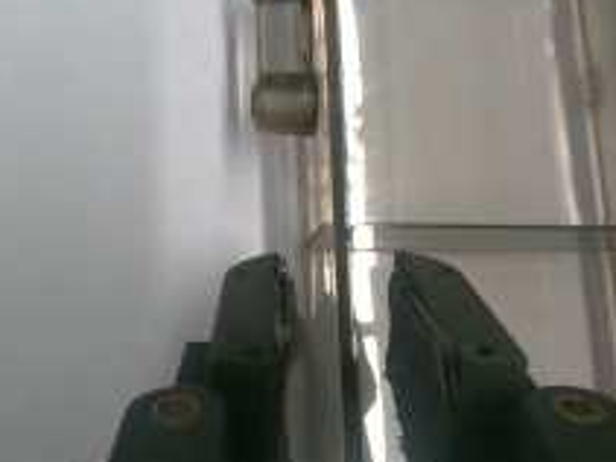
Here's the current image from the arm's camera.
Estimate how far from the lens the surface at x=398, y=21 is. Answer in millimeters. ~146 mm
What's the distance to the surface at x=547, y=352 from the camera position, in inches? ~5 in
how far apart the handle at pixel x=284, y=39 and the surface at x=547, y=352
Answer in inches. ~3 in
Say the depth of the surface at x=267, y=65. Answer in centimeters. ~14 cm
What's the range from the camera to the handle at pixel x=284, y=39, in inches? ~5 in
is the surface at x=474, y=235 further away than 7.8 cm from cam yes
